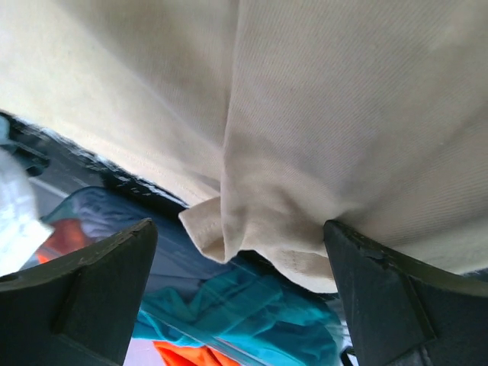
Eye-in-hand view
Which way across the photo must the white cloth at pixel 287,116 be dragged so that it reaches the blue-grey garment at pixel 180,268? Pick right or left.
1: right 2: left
2
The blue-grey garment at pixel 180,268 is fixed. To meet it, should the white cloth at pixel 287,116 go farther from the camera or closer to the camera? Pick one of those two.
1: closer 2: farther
2
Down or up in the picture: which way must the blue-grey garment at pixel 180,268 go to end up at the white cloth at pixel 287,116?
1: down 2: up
2
